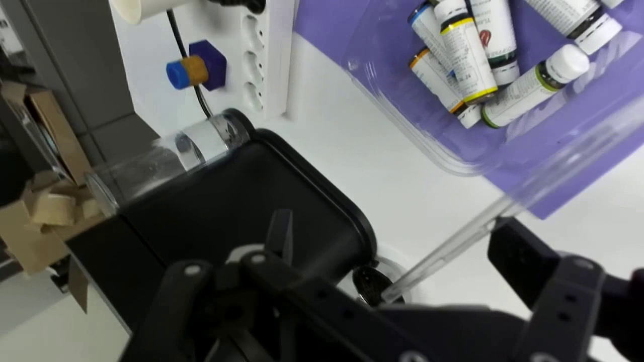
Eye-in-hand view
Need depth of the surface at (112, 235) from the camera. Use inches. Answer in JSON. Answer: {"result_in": 17.3}
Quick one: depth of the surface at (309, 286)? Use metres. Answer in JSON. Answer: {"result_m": 0.095}
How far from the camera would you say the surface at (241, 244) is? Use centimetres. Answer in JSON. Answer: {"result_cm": 45.6}
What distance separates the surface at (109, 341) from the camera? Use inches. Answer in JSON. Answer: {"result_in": 67.6}
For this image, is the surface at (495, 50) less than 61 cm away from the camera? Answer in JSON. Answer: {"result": true}
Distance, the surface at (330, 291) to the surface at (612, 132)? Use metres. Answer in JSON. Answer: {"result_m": 0.280}
